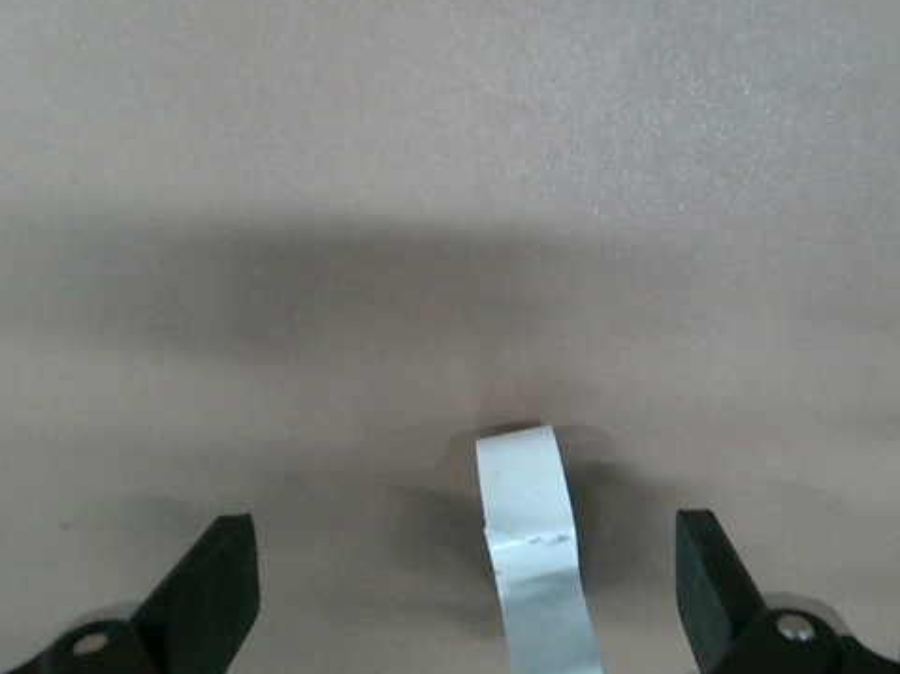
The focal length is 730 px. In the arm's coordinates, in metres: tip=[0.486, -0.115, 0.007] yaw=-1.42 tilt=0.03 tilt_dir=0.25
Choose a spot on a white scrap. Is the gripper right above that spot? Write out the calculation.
White scrap: pixel (537, 590)
Where the gripper would land: (468, 515)
Offset right in the image ~ 0.015 m
Offset up in the image ~ -0.008 m
Image right, in the arm's axes = (cos(yaw), sin(yaw)) = (cos(-1.42), sin(-1.42)) = (0.150, -0.989)
Image up, in the arm's axes = (-sin(yaw), cos(yaw)) = (0.989, 0.150)
Move = offset right * image right + offset up * image up = 0.015 * (0.150, -0.989) + (-0.008) * (0.989, 0.150) = (-0.006, -0.016) m
Goal = tip + move = (0.486, -0.115) + (-0.006, -0.016) = (0.480, -0.131) m
Distance to move = sqrt((-0.006)**2 + (-0.016)**2) = 0.017 m
Lined up (within 0.02 m)? 0.017 < 0.02, so yes
